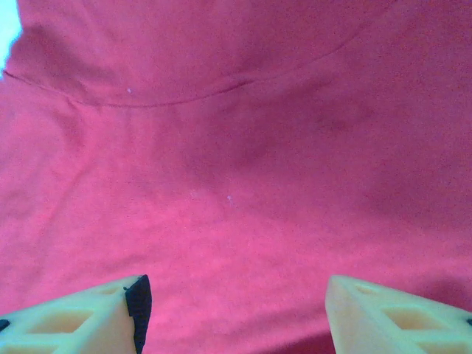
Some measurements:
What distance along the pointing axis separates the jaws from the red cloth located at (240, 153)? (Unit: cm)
5.6 cm forward.
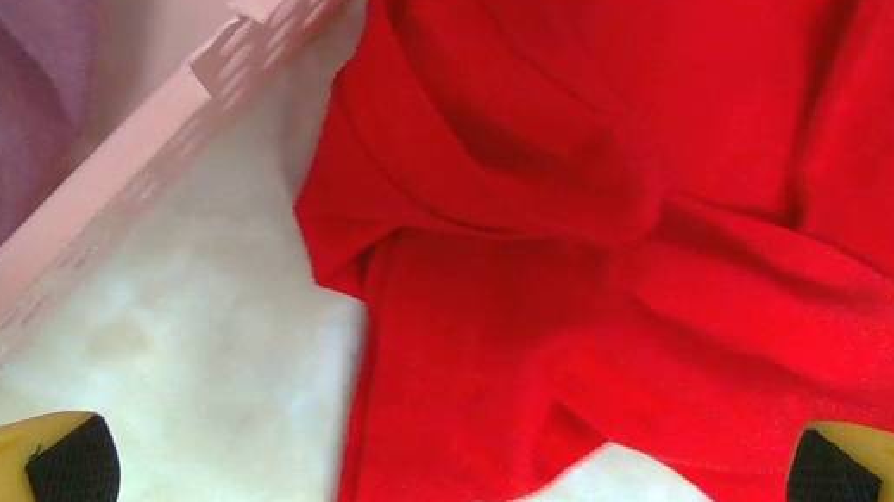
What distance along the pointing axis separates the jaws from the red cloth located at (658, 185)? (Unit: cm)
11.2 cm forward.
